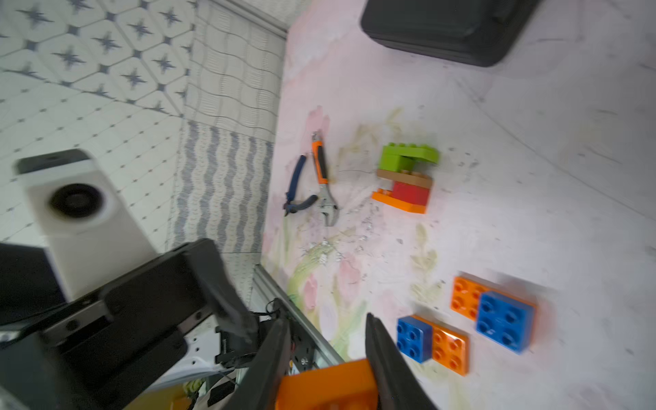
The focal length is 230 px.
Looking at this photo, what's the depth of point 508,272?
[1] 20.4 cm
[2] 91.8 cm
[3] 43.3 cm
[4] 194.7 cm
[1]
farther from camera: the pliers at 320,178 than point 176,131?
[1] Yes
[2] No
[2]
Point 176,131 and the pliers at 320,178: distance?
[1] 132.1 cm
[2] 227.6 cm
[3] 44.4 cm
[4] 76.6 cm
[3]
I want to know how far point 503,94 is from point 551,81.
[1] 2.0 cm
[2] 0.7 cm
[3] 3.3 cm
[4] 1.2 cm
[3]
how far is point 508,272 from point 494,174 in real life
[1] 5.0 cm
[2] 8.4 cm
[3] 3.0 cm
[2]
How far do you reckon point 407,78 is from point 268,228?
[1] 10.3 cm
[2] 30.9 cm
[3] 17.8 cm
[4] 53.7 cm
[4]
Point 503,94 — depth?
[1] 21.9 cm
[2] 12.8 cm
[1]
